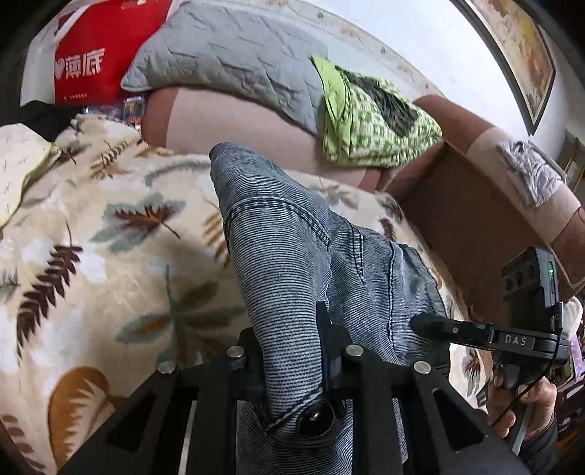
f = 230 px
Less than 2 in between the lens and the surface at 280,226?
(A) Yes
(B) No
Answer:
(B) No
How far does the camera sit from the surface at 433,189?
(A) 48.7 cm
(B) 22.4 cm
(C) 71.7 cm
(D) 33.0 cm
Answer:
(C) 71.7 cm
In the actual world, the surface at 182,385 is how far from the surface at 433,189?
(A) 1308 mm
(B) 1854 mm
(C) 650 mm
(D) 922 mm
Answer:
(D) 922 mm
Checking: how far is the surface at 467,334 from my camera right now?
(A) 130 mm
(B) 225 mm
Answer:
(A) 130 mm
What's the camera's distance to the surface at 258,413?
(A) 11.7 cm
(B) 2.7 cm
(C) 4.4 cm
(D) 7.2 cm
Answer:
(D) 7.2 cm
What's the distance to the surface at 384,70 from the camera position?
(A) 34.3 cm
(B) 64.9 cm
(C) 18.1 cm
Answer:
(B) 64.9 cm
